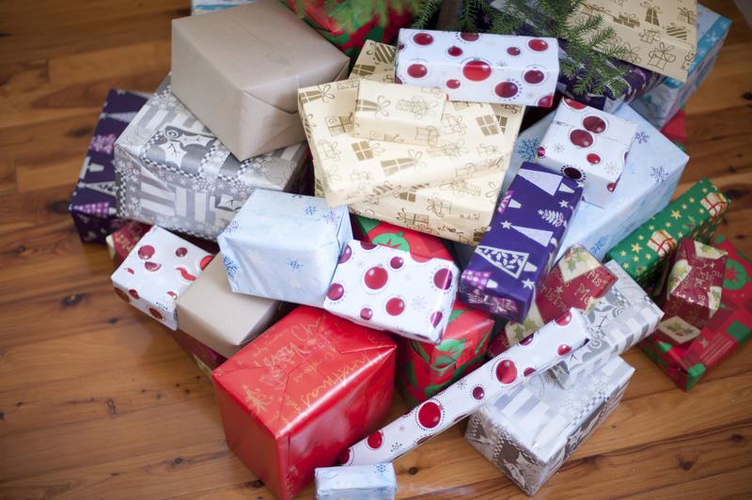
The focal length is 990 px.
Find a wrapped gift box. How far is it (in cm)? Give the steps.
Pixel: (471, 392)
Edges: (343, 463), (584, 324)
Size in the image = sqrt((584 - 343)^2 + (463 - 324)^2) = 278 px
True size ≈ 34.7 cm
Depth = focal length * true size / size in the image = 990 * 34.7 / 278 = 123.6 cm
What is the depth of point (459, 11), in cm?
137.7
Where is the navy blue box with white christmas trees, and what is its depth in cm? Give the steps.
Pixel: (520, 242)
Edges: (486, 310), (554, 173)
Size in the image = sqrt((554 - 486)^2 + (310 - 173)^2) = 153 px
True size ≈ 19.3 cm
Depth = focal length * true size / size in the image = 990 * 19.3 / 153 = 124.9 cm
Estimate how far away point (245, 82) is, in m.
1.29
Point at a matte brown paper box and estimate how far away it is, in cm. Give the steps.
Pixel: (225, 311)
Edges: (179, 298), (271, 325)
Size in the image = sqrt((271 - 179)^2 + (325 - 298)^2) = 96 px
True size ≈ 12.4 cm
Depth = focal length * true size / size in the image = 990 * 12.4 / 96 = 127.9 cm
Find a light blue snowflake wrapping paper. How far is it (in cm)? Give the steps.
Pixel: (627, 195)
Edges: (499, 198), (683, 170)
Size in the image = sqrt((683 - 499)^2 + (198 - 170)^2) = 186 px
True size ≈ 25.8 cm
Depth = focal length * true size / size in the image = 990 * 25.8 / 186 = 137.3 cm
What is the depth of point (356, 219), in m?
1.33
